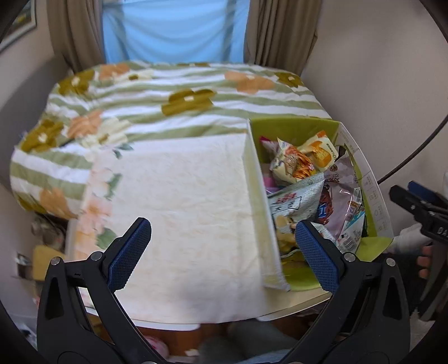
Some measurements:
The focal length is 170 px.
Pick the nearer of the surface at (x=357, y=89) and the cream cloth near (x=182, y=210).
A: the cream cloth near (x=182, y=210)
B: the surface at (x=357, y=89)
A
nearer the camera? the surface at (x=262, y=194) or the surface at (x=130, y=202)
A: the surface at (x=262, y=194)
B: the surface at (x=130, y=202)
A
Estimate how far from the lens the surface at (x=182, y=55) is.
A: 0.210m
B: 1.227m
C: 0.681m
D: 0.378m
B
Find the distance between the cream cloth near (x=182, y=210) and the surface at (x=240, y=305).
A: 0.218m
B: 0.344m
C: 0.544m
A
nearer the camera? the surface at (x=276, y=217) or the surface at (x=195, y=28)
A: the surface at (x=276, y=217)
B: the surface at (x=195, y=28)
A
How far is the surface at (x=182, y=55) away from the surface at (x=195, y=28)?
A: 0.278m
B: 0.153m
A
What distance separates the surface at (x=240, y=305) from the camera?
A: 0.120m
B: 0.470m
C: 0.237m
C
